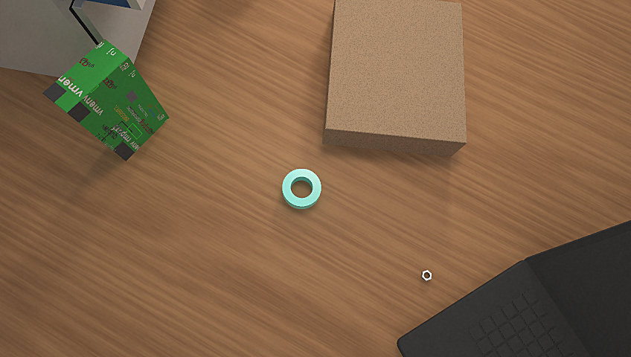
distance from camera to point column 15, row 3 in mm? Format: JSON

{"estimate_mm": 434}

Could you work out the distance between the box @ column 396, row 76 and point column 122, row 19 in mm? Format: JSON

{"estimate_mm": 401}

How do point column 605, row 233 and point column 447, row 284 compare, which is closer to the camera? Format: JSON

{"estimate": "point column 605, row 233"}

Could you tell me how far apart point column 15, row 3 and point column 360, row 13 really are in mm? Format: JSON

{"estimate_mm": 443}

How far apart are point column 605, row 233 and point column 531, row 169 in real space, point to point in mm? Format: JSON

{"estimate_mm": 158}

